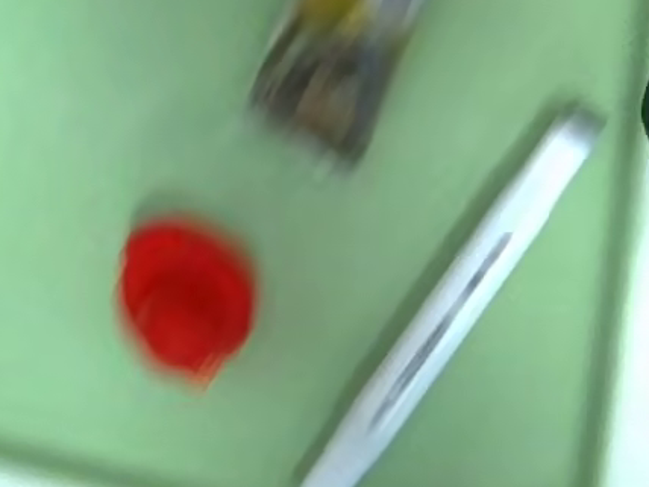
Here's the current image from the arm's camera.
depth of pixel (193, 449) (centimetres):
34
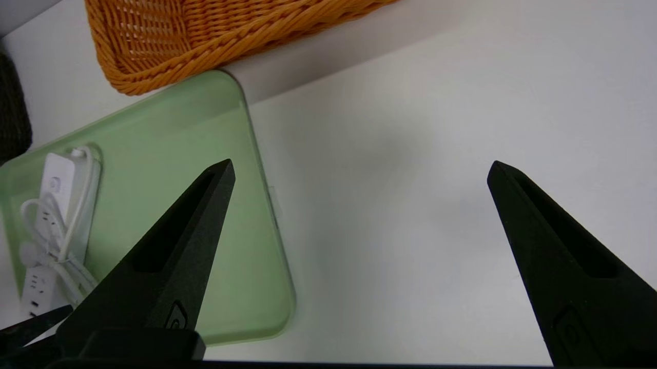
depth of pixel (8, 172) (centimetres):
43
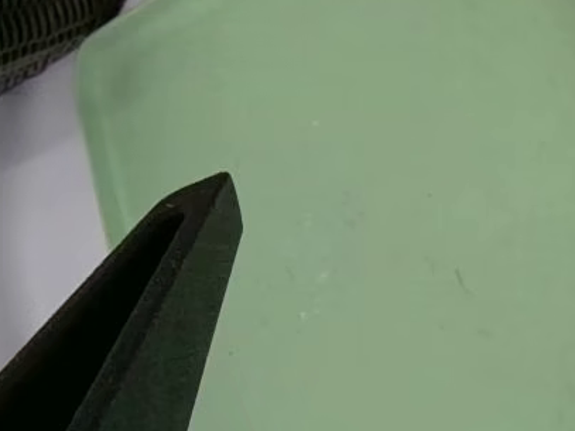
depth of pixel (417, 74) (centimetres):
34
